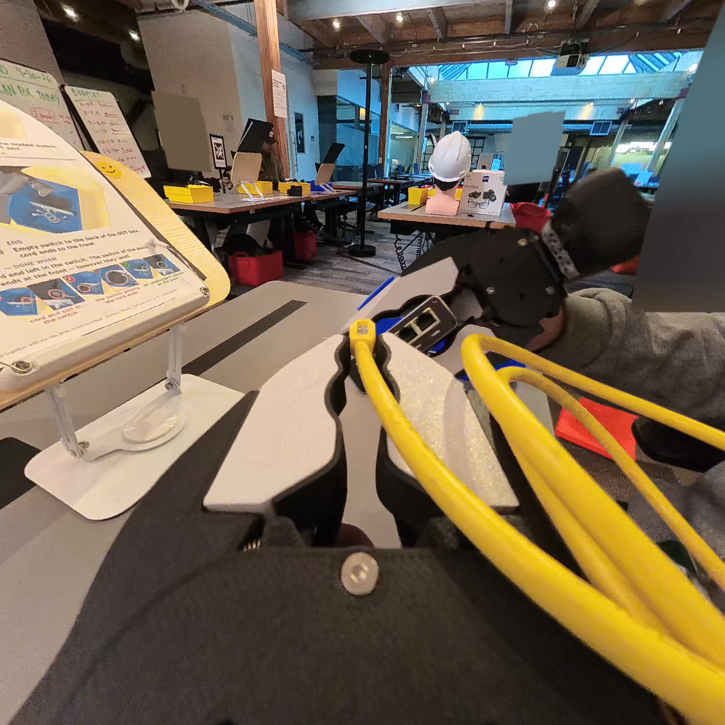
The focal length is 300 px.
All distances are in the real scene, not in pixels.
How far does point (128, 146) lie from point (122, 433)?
5.315 feet

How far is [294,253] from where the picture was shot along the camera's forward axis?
357.8 centimetres

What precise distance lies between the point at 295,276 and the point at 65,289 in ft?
9.860

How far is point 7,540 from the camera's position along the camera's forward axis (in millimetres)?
297

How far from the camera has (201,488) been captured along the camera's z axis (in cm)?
6.6

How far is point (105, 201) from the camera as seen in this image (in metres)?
0.366

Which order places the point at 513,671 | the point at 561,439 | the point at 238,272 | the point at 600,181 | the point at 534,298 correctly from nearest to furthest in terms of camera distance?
the point at 513,671 < the point at 600,181 < the point at 534,298 < the point at 561,439 < the point at 238,272

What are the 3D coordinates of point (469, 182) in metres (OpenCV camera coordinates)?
(0.637, -1.065, 1.804)

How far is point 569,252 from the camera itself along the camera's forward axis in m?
0.181

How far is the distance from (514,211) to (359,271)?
1.642 meters

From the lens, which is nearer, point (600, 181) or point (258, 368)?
point (600, 181)

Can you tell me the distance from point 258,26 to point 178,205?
296.1 cm

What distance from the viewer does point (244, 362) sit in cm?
57.2

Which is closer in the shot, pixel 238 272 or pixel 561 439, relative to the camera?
pixel 561 439

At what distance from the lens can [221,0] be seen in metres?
4.732

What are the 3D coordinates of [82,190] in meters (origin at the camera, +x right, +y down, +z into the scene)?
(-0.324, -0.198, 0.351)

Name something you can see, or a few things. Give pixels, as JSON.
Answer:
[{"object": "yellow ethernet cord", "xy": [412, 431]}]

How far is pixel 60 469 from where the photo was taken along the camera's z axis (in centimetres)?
36.1
